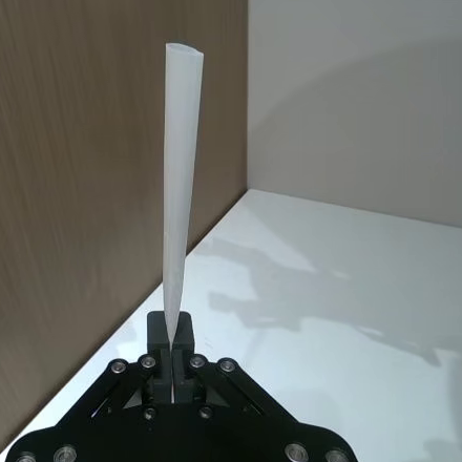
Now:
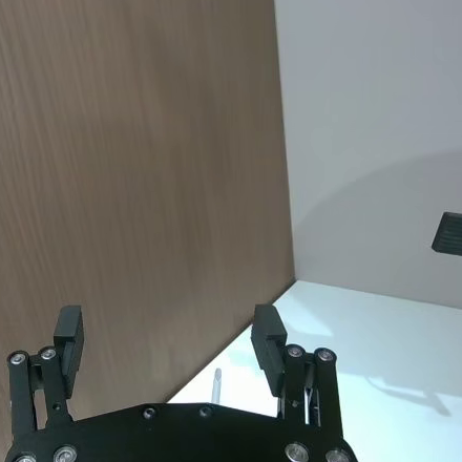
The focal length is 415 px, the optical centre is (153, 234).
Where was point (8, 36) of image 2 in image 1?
out of view
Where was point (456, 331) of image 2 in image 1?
[413, 244]
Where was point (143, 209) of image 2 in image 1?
[74, 105]
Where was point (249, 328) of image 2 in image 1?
[199, 245]
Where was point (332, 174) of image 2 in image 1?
[299, 66]
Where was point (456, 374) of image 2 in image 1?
[416, 291]
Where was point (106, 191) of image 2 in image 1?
[20, 77]
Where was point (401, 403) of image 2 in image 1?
[365, 326]
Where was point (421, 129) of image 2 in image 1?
[413, 9]
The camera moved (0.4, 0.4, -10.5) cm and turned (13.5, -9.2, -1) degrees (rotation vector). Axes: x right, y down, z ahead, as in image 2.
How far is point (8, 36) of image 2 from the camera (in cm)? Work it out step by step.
In image 1: out of view, so can't triangulate
Depth ≈ 34.0 cm
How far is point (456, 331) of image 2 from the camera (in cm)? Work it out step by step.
In image 1: (413, 244)
Lens distortion: small
Without the rotation = (413, 244) rotated by (-13.5, 9.2, 1) degrees = (529, 359)
Parallax in x = 529 − 456 = 73 px
Pixels from centre = 529 − 153 = 376 px
Depth = (focal length × move right − pixels from centre × move ahead) ÷ parallax = (415 × 0.4 − 376 × (-10.5)) ÷ 73 = (166 − (-3948)) ÷ 73 = 4114 ÷ 73 = 56.4 cm
